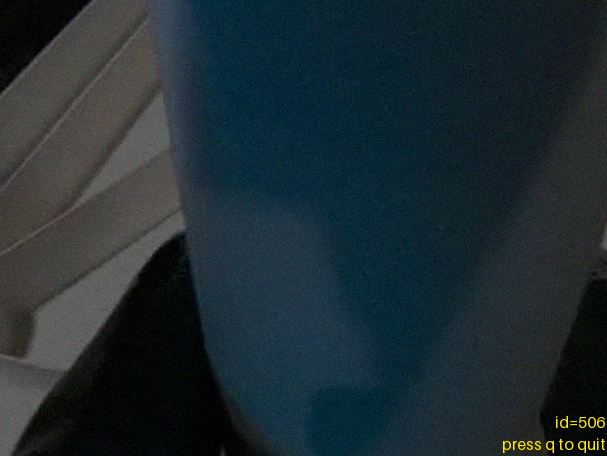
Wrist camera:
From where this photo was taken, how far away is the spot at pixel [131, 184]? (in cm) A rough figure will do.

28 cm.

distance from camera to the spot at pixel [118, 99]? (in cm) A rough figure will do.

33 cm.

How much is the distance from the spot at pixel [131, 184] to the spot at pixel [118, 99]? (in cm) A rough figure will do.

8 cm.

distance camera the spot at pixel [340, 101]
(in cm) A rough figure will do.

5 cm.

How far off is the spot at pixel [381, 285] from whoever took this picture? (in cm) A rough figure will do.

6 cm.

